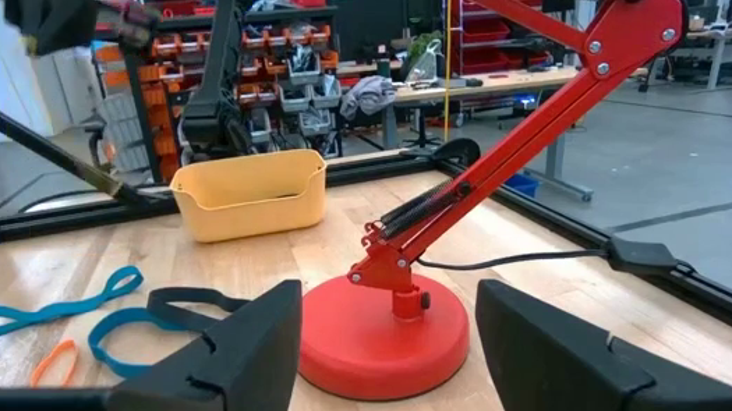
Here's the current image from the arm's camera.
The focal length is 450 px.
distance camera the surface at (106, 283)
Roughly 1.6 feet.
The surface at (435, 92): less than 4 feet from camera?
No.
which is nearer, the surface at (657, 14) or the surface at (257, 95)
The surface at (657, 14).
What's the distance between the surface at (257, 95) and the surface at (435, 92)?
Roughly 3.0 feet.
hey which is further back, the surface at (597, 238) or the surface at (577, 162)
The surface at (577, 162).
